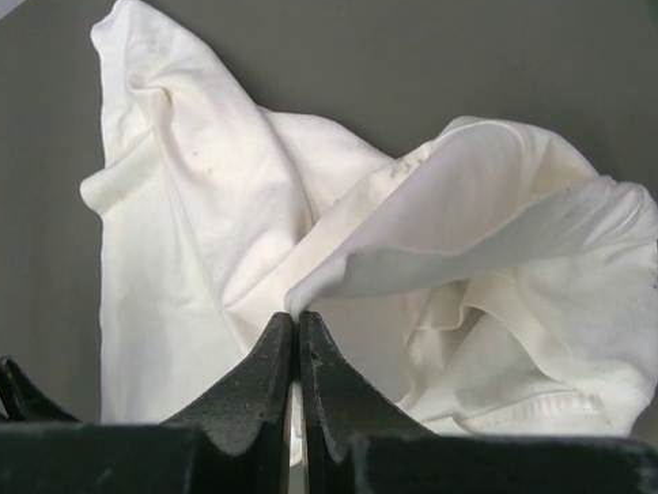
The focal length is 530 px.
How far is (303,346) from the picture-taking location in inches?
4.50

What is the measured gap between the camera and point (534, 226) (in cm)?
23.3

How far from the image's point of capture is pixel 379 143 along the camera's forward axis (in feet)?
1.215

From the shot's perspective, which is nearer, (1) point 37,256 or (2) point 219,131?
(2) point 219,131

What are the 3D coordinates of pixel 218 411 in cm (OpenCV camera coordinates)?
(-1.7, 2.5, 7.9)

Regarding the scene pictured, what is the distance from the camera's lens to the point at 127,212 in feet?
1.654

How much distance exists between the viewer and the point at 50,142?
1.971ft

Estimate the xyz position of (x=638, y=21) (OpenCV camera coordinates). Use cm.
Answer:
(17.1, -12.5, 29.7)

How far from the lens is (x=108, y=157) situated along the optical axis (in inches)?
20.94

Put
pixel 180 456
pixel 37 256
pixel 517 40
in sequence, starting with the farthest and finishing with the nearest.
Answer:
pixel 37 256, pixel 517 40, pixel 180 456

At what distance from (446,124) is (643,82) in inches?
4.32

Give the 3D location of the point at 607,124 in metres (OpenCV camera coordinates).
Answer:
(0.153, -0.067, 0.296)

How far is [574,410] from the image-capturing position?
27.3 cm

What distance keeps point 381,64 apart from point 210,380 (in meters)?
0.269

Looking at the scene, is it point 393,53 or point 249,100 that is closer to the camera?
point 393,53

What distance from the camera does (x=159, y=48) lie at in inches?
19.87

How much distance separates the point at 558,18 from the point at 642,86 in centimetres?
6.7

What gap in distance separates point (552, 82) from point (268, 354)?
279 mm

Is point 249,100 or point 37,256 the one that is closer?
point 249,100

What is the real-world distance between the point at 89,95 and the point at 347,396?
588 millimetres

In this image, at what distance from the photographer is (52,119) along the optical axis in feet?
1.994

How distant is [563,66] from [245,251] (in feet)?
0.751

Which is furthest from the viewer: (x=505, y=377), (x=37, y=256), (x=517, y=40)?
(x=37, y=256)
